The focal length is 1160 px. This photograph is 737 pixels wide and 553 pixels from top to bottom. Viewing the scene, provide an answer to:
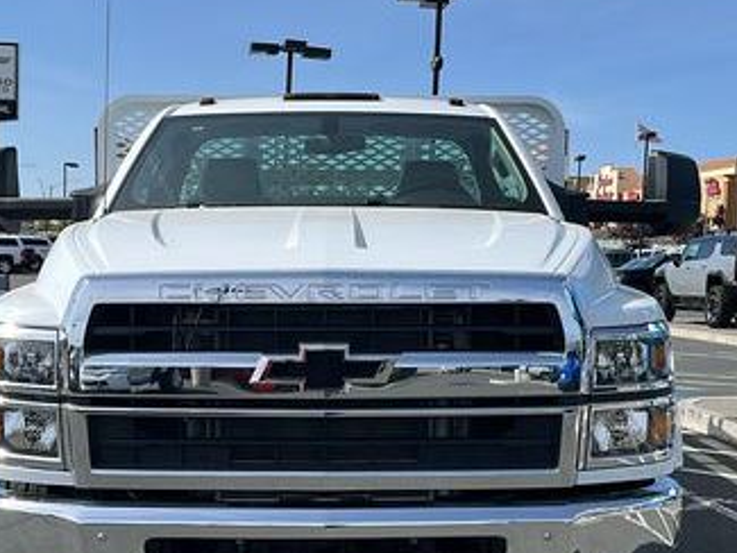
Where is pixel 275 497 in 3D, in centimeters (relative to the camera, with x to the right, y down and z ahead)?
(-26, 61, 316)

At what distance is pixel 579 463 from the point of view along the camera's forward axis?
3231 millimetres

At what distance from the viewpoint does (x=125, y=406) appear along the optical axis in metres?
3.15

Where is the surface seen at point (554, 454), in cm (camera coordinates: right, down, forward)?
(52, 50, 322)

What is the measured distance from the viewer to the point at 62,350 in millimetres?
3196

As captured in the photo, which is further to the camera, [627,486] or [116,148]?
[116,148]

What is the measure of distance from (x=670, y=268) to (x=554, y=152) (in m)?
21.2

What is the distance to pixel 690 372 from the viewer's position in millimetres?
15076

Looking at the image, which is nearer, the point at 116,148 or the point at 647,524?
the point at 647,524

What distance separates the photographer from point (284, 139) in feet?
16.4

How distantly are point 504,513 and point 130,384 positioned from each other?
3.54 ft

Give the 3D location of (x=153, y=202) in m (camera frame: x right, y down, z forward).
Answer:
(-0.87, -0.30, 4.72)

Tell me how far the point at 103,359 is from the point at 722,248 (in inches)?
883

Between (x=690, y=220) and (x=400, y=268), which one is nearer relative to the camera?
(x=400, y=268)

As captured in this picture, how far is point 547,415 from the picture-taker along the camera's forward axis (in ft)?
10.5

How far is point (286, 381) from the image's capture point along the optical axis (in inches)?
124

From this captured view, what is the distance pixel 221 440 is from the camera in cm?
318

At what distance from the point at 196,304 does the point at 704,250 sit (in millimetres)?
23055

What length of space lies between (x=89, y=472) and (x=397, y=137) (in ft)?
7.88

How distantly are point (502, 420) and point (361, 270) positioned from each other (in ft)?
1.88

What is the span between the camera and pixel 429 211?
171 inches
